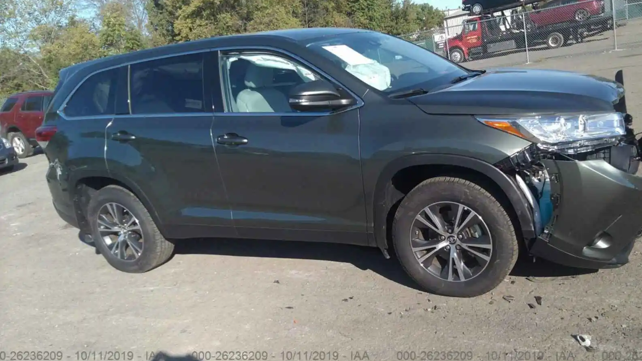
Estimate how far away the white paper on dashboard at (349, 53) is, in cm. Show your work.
Endpoints: (322, 47), (376, 62)
Real size ~ 41.8 cm
Size in pixels = sqrt((376 - 322)**2 + (62 - 47)**2) = 56 px
Focal length ~ 630 px
Depth = focal length * real size / size in pixels = 630 * 41.8 / 56 = 470.2 cm
